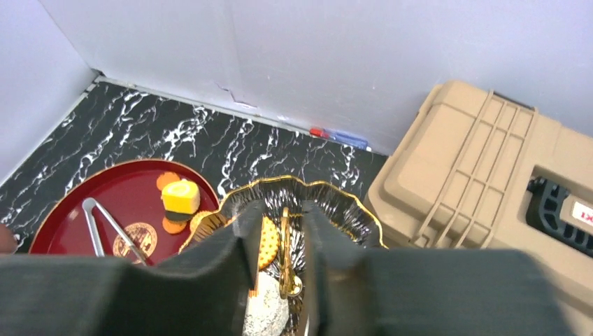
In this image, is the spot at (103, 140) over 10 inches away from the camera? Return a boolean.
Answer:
true
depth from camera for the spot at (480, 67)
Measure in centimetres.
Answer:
42.7 centimetres
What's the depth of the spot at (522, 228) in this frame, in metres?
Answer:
0.291 metres
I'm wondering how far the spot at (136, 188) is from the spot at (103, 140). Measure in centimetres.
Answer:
14.7 centimetres
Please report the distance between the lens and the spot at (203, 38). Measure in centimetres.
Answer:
54.7 centimetres
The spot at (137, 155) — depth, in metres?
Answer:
0.592 metres
